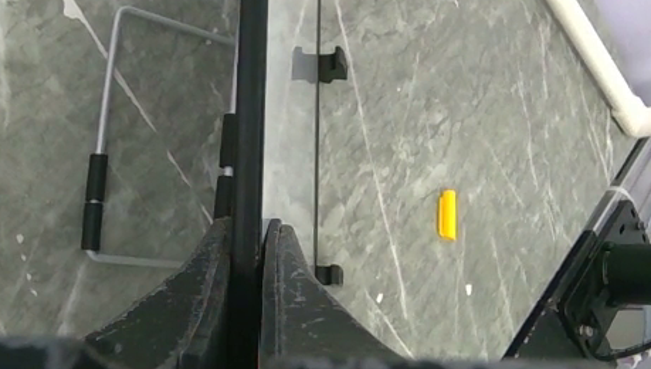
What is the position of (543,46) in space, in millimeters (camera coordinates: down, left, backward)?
(-150, -234, -673)

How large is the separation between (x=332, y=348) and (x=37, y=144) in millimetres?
294

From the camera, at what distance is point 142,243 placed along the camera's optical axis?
0.356 m

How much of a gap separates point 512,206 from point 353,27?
0.238 m

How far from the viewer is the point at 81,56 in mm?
345

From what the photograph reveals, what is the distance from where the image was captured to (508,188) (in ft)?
1.958

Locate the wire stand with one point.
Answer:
(95, 200)

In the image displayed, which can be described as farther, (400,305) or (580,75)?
(580,75)

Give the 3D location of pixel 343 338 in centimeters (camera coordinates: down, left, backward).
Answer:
(2.1, -0.2, -8.3)

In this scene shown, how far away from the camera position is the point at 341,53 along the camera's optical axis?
0.400 metres

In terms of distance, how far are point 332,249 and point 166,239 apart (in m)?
0.130

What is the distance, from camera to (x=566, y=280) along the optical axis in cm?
63.4

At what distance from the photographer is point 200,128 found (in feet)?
1.284

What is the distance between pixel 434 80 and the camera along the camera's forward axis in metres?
0.547

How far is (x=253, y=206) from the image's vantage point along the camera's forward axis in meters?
0.121

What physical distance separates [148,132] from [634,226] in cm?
59.2

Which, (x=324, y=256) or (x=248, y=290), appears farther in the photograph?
(x=324, y=256)

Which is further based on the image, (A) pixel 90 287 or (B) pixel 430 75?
(B) pixel 430 75
